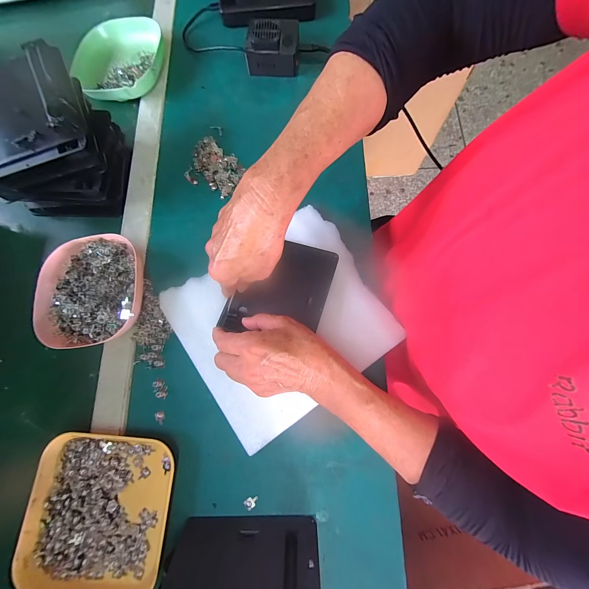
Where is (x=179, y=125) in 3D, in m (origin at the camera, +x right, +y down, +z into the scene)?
(-0.175, -0.257, 0.399)

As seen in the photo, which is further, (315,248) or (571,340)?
(315,248)

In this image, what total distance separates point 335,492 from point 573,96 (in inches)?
14.84

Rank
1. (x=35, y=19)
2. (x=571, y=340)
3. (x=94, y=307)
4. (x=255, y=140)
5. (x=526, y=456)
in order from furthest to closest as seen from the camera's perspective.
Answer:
(x=35, y=19)
(x=255, y=140)
(x=94, y=307)
(x=526, y=456)
(x=571, y=340)

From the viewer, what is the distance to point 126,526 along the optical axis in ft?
0.901

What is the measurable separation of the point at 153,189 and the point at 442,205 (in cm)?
36.9

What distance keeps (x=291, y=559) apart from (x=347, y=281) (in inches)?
11.09

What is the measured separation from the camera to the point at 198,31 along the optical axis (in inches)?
17.21

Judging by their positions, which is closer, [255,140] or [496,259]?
[496,259]

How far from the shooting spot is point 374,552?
267mm

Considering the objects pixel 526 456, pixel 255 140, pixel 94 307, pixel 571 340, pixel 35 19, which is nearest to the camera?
pixel 571 340

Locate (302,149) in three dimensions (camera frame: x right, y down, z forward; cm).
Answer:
(0.6, -11.0, 20.0)

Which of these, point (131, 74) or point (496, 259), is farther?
point (131, 74)

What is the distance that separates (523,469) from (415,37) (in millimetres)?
318

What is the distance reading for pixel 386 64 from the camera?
18.8 cm

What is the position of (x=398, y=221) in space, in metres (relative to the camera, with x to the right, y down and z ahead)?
(0.135, -0.094, 0.342)

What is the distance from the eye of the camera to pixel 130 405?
30.8cm

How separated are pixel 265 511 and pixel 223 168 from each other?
426mm

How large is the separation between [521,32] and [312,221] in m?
0.227

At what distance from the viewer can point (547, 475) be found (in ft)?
0.589

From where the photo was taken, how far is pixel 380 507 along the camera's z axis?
27.9 cm

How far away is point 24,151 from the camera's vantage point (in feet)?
0.935

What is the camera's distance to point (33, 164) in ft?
0.945
